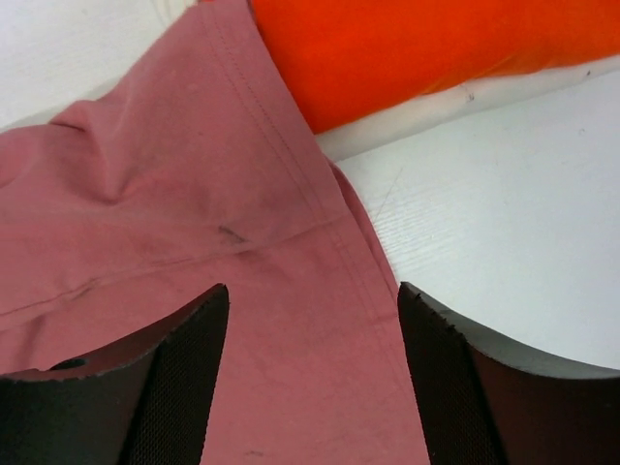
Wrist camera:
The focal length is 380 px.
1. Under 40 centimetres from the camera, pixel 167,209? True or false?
True
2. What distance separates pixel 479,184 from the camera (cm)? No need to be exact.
25
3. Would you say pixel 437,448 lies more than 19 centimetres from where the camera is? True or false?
False
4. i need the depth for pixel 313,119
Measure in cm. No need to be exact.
18
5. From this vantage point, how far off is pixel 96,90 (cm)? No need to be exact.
22
